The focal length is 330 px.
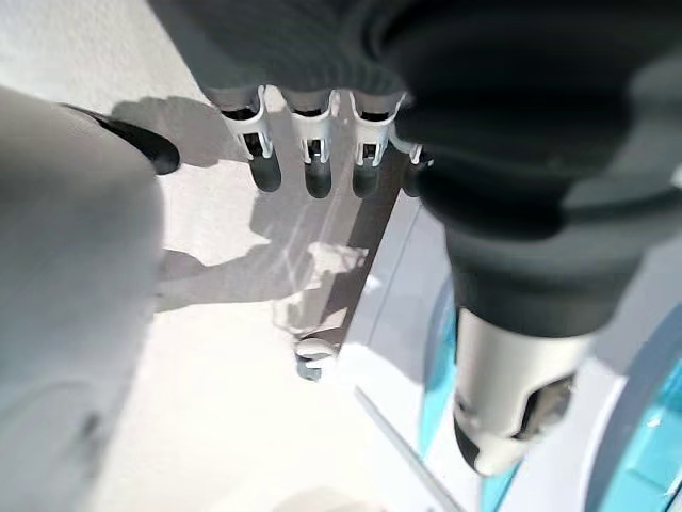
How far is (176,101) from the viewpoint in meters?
0.57

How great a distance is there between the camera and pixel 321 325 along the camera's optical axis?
83.0 cm

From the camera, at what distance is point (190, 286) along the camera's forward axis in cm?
67.3

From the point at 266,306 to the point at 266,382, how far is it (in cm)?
20.2

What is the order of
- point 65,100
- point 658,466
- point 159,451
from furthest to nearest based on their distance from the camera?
point 159,451
point 65,100
point 658,466

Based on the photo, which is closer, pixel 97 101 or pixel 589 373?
pixel 589 373

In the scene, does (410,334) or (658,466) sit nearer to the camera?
(658,466)

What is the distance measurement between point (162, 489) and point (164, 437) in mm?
144

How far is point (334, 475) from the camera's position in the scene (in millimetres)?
1021

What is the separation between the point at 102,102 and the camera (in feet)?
1.76

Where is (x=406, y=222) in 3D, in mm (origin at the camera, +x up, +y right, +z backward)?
(116, 137, -620)

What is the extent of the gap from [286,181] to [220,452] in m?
0.67

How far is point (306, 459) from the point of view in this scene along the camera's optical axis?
94.9 centimetres

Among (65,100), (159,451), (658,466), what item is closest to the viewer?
(658,466)

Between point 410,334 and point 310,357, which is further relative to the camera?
point 310,357

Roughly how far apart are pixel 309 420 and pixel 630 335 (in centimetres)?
76.8

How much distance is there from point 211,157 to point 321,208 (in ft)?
0.80

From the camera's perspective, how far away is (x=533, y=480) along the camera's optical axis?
1.178 feet

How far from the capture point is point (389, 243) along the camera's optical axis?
2.137ft

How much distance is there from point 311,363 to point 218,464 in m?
0.37

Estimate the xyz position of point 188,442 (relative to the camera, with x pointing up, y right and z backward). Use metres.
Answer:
(-0.372, -0.344, -0.772)

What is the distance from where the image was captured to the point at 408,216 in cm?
61.8

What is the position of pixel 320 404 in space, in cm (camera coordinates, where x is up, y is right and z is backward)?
(-33.7, -4.1, -90.7)
